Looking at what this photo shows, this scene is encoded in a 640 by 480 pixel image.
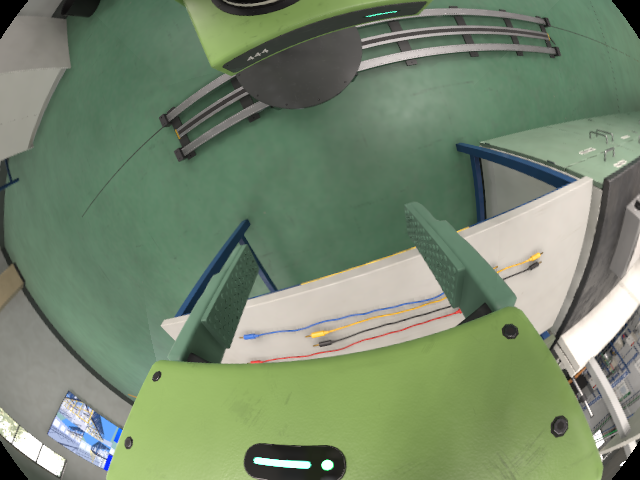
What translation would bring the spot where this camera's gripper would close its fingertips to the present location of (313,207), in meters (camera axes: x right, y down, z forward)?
(-0.039, -0.172, 1.050)

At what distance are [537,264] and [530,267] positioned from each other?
25mm

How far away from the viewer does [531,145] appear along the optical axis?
24.52 inches

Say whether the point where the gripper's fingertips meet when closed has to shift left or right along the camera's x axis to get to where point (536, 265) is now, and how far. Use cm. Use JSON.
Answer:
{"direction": "right", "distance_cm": 54.1}

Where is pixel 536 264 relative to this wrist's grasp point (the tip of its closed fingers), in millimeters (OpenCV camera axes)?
(542, 62, 241)

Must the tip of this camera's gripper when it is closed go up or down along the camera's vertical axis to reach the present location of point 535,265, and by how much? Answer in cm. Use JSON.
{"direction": "down", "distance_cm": 6.5}

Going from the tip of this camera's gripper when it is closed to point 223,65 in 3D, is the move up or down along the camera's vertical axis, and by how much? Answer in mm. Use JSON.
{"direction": "up", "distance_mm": 253}

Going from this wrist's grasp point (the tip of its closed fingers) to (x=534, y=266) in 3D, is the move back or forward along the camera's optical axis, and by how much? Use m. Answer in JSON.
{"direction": "forward", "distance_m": 0.242}

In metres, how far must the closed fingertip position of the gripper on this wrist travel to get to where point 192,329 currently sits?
0.095

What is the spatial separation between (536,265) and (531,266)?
1.8 cm

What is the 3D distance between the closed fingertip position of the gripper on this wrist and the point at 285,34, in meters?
0.298

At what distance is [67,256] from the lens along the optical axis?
1.472 metres

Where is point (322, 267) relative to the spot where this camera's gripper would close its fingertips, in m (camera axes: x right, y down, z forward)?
(0.011, 0.168, 1.232)

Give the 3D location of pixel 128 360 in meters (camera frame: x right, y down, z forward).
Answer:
(-3.194, 2.010, 2.455)

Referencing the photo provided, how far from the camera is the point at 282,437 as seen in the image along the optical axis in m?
0.031

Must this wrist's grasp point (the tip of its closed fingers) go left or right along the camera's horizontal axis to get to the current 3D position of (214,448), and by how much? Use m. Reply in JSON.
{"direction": "left", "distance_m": 0.026}

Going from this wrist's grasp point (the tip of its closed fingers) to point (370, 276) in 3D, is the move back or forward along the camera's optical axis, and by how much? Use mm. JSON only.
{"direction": "forward", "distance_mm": 268}

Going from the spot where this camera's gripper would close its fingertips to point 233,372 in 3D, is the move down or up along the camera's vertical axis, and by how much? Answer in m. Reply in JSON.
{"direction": "down", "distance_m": 0.033}

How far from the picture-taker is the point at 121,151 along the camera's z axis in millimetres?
1010
